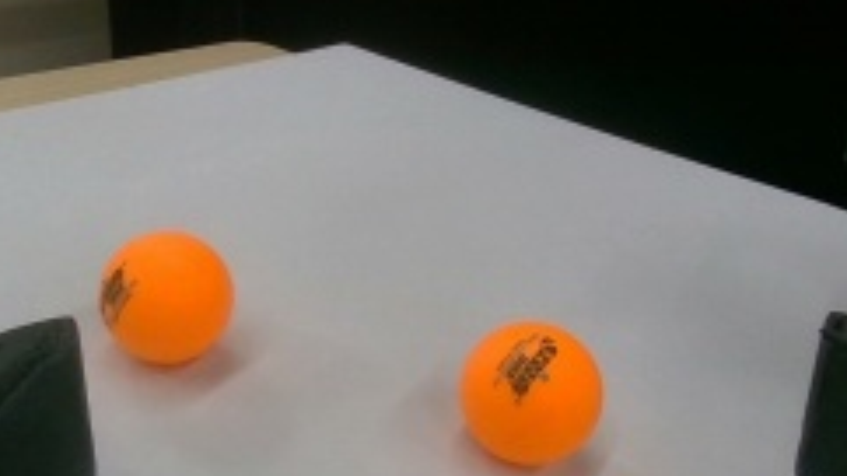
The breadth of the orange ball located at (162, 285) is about 0.04m.
